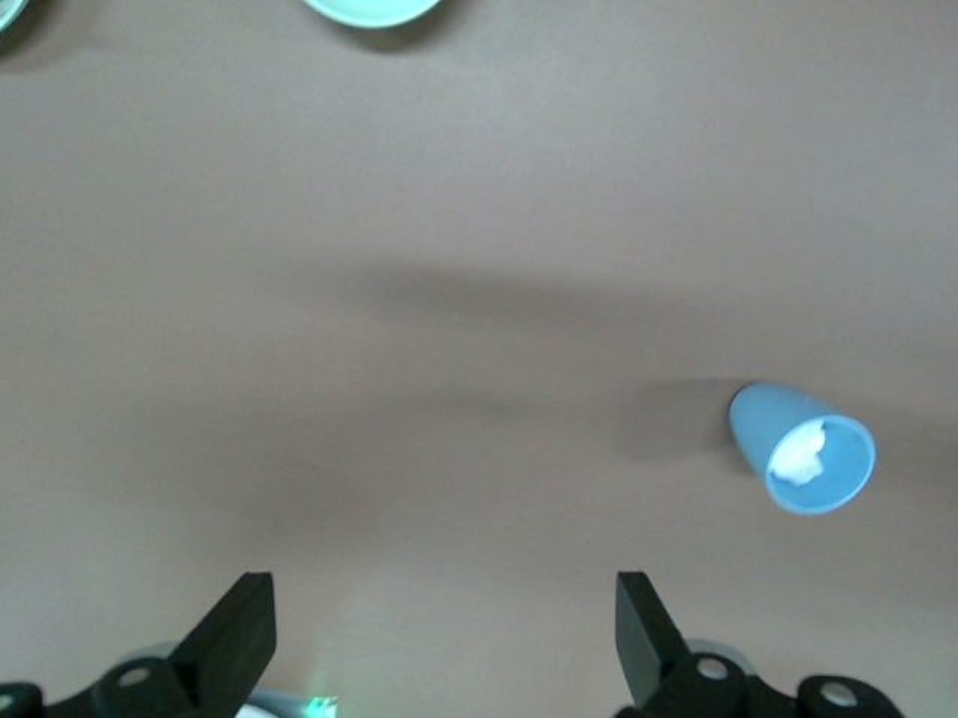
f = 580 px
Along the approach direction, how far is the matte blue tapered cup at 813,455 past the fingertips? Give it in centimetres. Approximately 29.8 centimetres.
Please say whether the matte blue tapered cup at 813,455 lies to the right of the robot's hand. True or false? True.
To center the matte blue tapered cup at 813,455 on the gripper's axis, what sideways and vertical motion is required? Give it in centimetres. 27.6 centimetres to the right, 3.7 centimetres down.
